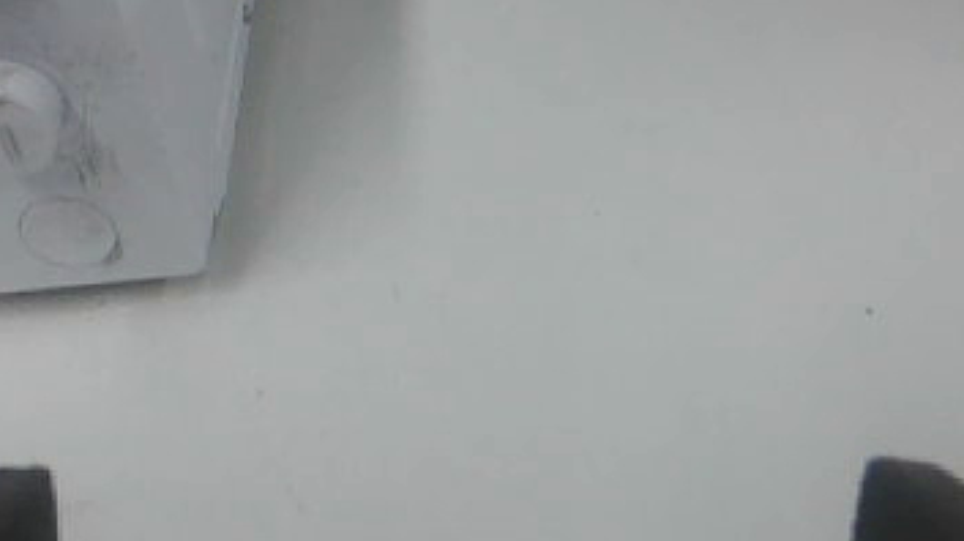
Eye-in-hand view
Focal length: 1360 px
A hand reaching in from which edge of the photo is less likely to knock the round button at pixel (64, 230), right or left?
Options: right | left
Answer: right
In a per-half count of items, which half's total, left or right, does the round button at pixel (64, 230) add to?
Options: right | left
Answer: left
